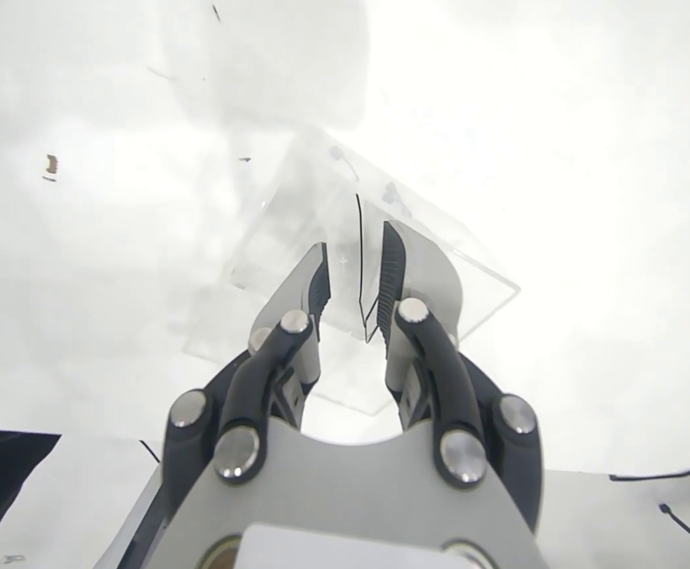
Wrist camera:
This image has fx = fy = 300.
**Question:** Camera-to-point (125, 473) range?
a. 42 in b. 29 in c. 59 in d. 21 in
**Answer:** c

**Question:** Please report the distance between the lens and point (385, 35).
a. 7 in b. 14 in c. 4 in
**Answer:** c

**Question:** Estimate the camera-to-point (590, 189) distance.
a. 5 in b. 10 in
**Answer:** a

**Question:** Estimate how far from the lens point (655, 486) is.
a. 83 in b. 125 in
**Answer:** a

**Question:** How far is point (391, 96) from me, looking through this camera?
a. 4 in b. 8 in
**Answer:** a

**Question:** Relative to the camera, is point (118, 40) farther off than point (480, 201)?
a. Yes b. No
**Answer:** b

